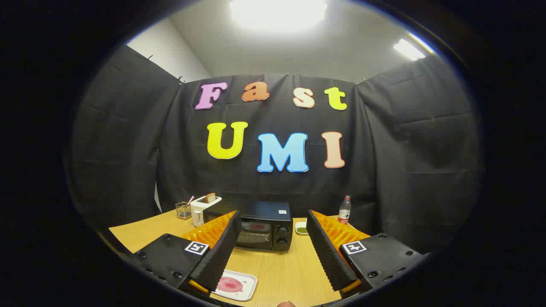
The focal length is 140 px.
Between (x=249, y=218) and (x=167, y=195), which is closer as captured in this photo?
(x=249, y=218)

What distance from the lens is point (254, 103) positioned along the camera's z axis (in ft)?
3.242

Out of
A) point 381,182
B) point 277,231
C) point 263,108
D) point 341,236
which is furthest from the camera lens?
point 263,108

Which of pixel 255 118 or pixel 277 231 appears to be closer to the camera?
pixel 277 231

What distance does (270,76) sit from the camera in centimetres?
105.6

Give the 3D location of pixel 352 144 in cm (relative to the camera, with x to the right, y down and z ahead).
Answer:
(56.7, -9.8, 91.7)

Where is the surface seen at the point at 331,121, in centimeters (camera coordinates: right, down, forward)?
(42.1, -29.9, 96.9)

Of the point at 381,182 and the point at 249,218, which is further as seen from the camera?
the point at 381,182

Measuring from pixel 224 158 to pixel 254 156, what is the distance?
213 mm

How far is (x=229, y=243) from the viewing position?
0.087 m

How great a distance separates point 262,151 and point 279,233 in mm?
638

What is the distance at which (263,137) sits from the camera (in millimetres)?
941

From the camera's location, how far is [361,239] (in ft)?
0.204

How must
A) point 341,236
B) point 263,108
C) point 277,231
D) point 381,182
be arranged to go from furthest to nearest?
point 263,108 → point 381,182 → point 277,231 → point 341,236

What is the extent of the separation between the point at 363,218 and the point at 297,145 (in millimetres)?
829

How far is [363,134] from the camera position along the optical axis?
2.925 feet

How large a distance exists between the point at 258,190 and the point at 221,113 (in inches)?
28.65

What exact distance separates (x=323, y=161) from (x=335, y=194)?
292mm

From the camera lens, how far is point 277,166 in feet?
2.981

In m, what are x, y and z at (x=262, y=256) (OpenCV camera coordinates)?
(-0.055, 0.430, 0.368)

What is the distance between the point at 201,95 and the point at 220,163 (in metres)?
0.756

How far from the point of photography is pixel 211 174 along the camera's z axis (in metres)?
0.886

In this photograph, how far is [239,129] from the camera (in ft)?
3.111
